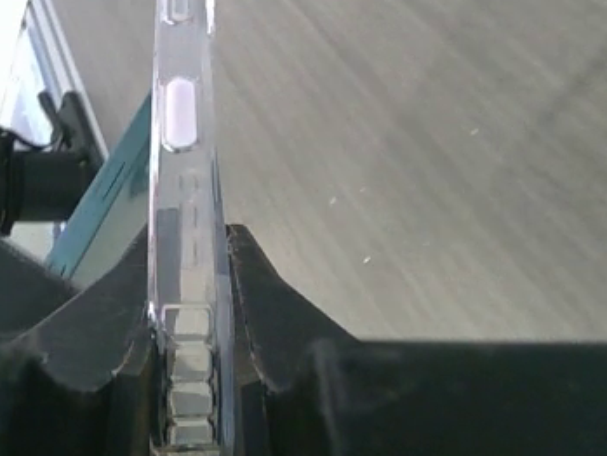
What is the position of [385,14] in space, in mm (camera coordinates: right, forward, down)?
(36, 298, -94)

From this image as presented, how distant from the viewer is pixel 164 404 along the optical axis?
0.315 feet

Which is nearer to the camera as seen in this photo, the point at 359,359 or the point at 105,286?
the point at 359,359

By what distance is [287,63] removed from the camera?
35.4 centimetres

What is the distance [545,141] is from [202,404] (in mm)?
182

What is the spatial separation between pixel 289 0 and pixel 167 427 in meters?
0.295

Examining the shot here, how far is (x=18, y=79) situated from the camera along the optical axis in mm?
770

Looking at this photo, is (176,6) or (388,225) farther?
(388,225)

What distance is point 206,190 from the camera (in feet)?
0.357

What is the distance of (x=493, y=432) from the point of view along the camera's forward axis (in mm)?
34

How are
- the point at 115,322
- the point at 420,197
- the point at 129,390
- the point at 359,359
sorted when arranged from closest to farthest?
the point at 359,359 → the point at 129,390 → the point at 115,322 → the point at 420,197

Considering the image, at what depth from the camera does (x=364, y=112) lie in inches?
12.23

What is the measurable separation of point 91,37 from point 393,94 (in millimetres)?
383

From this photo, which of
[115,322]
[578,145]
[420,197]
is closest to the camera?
[115,322]

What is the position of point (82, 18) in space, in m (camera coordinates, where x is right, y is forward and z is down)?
(-0.205, 0.599, -0.195)

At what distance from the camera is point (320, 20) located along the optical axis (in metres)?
0.332

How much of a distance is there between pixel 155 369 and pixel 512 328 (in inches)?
7.56

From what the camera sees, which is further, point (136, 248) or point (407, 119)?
point (407, 119)

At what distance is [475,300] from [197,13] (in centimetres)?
17.4

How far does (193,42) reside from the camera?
12.6 centimetres

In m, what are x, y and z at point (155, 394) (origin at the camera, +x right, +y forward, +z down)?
(-0.020, 0.093, 0.022)

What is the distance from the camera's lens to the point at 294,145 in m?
0.350
